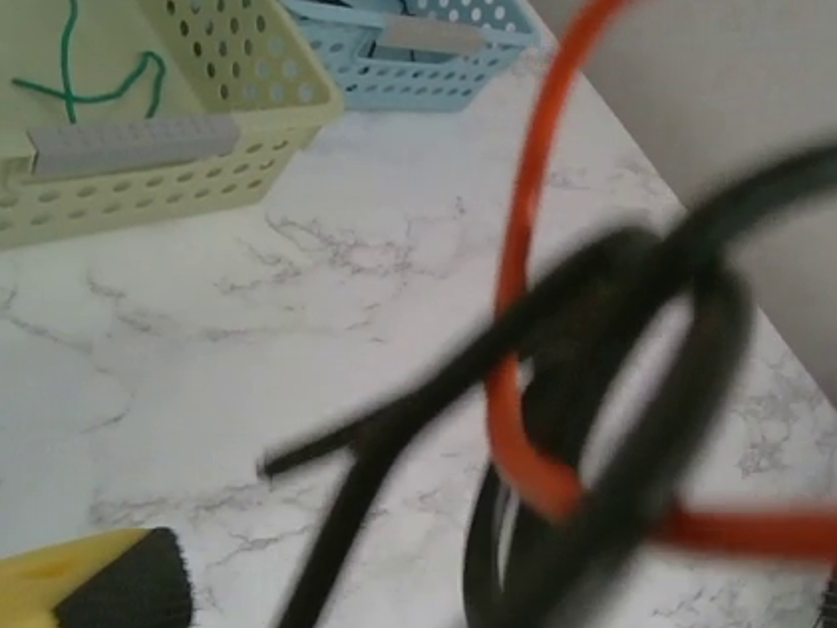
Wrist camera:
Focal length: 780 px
To keep a napkin apart from the yellow-green basket at pixel (166, 159), which side of the photo, left or right, should it be placed on?
1. right 2. left

1

With the gripper at the image centre, which of its sides is less likely to bump the yellow-green basket at pixel (166, 159), right or left?
1. right 2. left

1

